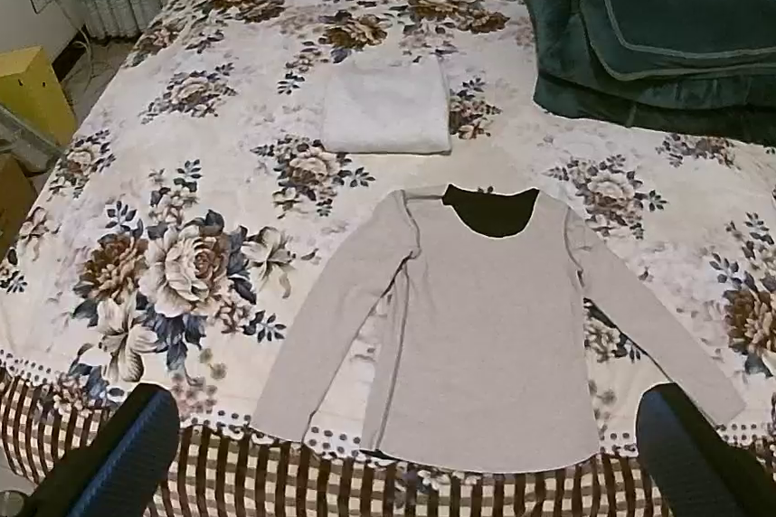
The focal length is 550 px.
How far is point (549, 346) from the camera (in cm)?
83.2
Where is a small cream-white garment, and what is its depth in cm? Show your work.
Position in the image: (383, 102)
Edge pixels: (324, 101), (448, 103)
Apparent size = sqrt((448 - 324)^2 + (103 - 101)^2) = 124 px
Physical size: about 24.4 cm
Depth = focal length * physical size / apparent size = 550 * 24.4 / 124 = 108.2 cm
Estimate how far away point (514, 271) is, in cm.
92.1
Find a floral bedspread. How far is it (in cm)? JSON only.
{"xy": [193, 212], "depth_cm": 98.3}
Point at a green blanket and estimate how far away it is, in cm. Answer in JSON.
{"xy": [655, 29], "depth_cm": 97.4}
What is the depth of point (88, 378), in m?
0.77
